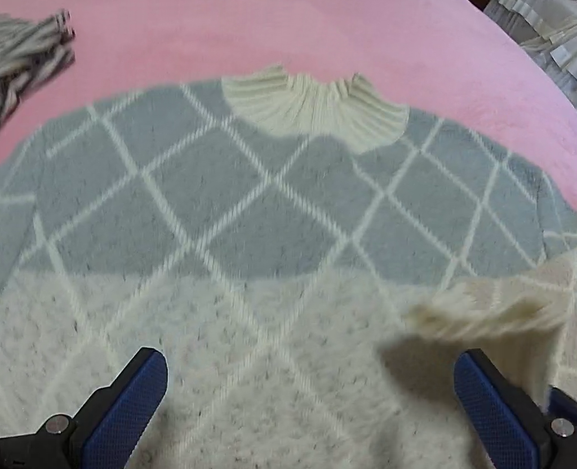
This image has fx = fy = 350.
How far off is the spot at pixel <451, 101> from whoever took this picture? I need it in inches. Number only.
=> 14.0
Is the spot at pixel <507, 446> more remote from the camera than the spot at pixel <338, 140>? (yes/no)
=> no
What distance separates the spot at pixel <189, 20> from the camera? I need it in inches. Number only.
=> 15.0
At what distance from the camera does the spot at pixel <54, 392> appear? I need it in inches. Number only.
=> 5.2
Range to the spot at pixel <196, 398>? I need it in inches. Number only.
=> 5.7
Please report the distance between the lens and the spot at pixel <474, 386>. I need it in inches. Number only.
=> 3.4
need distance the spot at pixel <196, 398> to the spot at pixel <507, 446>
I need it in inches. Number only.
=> 5.1
